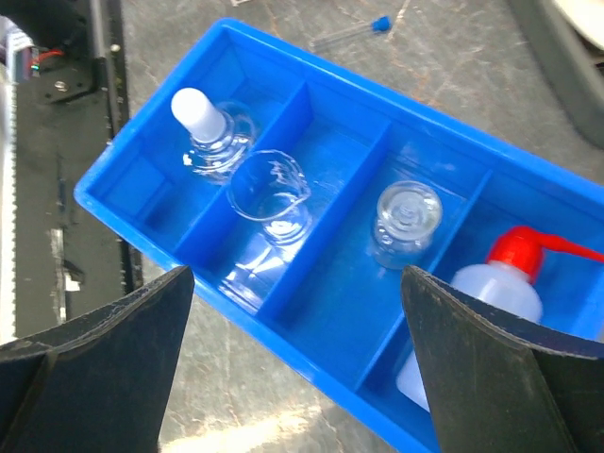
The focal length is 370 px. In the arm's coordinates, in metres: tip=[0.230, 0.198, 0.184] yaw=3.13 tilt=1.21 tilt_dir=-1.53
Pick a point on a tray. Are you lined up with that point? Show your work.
Tray: pixel (330, 316)
Where the gripper would land if lowered vertically: (325, 320)
Error right in the image: about 0.005 m
Error up in the image: about 0.002 m
Image right, in the arm's axes = (cos(yaw), sin(yaw)) = (cos(3.13), sin(3.13)) = (-1.000, 0.012)
Image up, in the arm's axes = (-sin(yaw), cos(yaw)) = (-0.012, -1.000)
Move = error right * image right + error up * image up = 0.005 * (-1.000, 0.012) + 0.002 * (-0.012, -1.000) = (-0.005, -0.002) m
Target = tip + move = (0.230, 0.198) + (-0.005, -0.002) = (0.225, 0.196) m
Distance to move = sqrt((-0.005)^2 + (-0.002)^2) = 0.005 m
Lined up (within 0.02 m)? 0.005 < 0.02, so yes
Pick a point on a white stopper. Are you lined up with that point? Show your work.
White stopper: pixel (193, 110)
Where the gripper would land if lowered vertically: (325, 320)
Error right in the image: about -0.084 m
Error up in the image: about 0.139 m
Image right, in the arm's axes = (cos(yaw), sin(yaw)) = (cos(3.13), sin(3.13)) = (-1.000, 0.012)
Image up, in the arm's axes = (-sin(yaw), cos(yaw)) = (-0.012, -1.000)
Move = error right * image right + error up * image up = -0.084 * (-1.000, 0.012) + 0.139 * (-0.012, -1.000) = (0.082, -0.140) m
Target = tip + move = (0.230, 0.198) + (0.082, -0.140) = (0.312, 0.058) m
Distance to move = sqrt(0.082^2 + (-0.140)^2) = 0.162 m
Lined up (within 0.02 m)? 0.162 >= 0.02, so no
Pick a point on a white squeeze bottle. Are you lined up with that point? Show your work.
White squeeze bottle: pixel (500, 282)
Where the gripper would land if lowered vertically: (325, 320)
Error right in the image: about 0.121 m
Error up in the image: about 0.016 m
Image right, in the arm's axes = (cos(yaw), sin(yaw)) = (cos(3.13), sin(3.13)) = (-1.000, 0.012)
Image up, in the arm's axes = (-sin(yaw), cos(yaw)) = (-0.012, -1.000)
Move = error right * image right + error up * image up = 0.121 * (-1.000, 0.012) + 0.016 * (-0.012, -1.000) = (-0.121, -0.015) m
Target = tip + move = (0.230, 0.198) + (-0.121, -0.015) = (0.109, 0.183) m
Distance to move = sqrt((-0.121)^2 + (-0.015)^2) = 0.122 m
Lined up (within 0.02 m)? 0.122 >= 0.02, so no
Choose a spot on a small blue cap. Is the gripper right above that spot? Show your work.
Small blue cap: pixel (382, 24)
Where the gripper would land if lowered vertically: (325, 320)
Error right in the image: about 0.070 m
Error up in the image: about 0.297 m
Image right, in the arm's axes = (cos(yaw), sin(yaw)) = (cos(3.13), sin(3.13)) = (-1.000, 0.012)
Image up, in the arm's axes = (-sin(yaw), cos(yaw)) = (-0.012, -1.000)
Move = error right * image right + error up * image up = 0.070 * (-1.000, 0.012) + 0.297 * (-0.012, -1.000) = (-0.074, -0.296) m
Target = tip + move = (0.230, 0.198) + (-0.074, -0.296) = (0.156, -0.098) m
Distance to move = sqrt((-0.074)^2 + (-0.296)^2) = 0.305 m
Lined up (within 0.02 m)? 0.305 >= 0.02, so no
